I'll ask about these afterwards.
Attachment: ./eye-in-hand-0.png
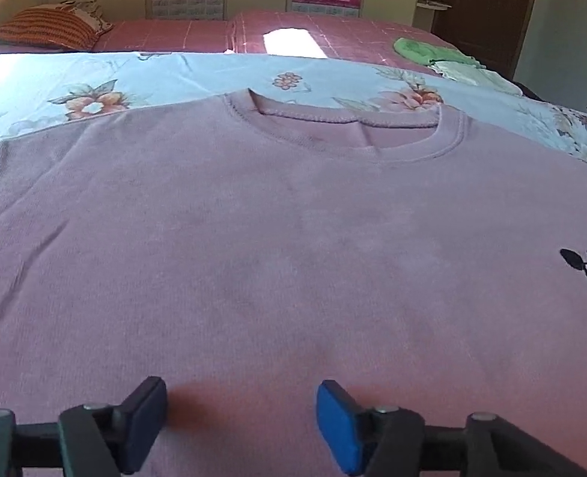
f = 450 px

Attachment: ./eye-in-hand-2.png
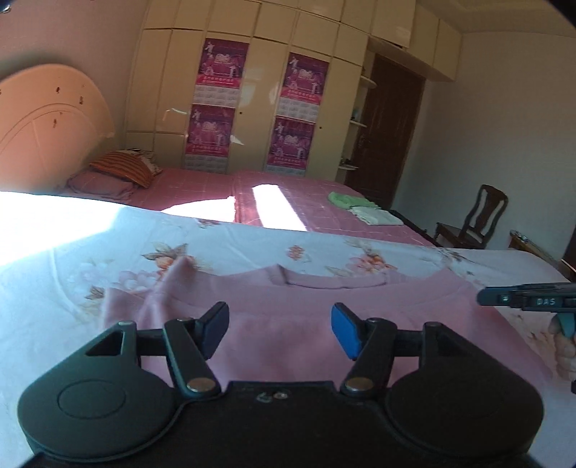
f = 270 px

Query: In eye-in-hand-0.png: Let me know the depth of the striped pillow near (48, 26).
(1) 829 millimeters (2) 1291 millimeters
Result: (2)
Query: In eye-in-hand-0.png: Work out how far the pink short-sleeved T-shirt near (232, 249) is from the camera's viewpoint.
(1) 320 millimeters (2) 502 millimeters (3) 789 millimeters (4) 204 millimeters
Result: (4)
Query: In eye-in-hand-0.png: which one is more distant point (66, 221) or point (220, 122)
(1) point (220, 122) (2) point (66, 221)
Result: (1)
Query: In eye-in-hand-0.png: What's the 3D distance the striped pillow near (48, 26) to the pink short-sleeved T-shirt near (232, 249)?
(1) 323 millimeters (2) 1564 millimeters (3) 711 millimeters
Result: (2)
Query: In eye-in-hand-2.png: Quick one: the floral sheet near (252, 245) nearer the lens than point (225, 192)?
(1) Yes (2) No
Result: (1)
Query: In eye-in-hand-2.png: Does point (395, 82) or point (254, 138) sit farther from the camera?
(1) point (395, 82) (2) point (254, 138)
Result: (1)
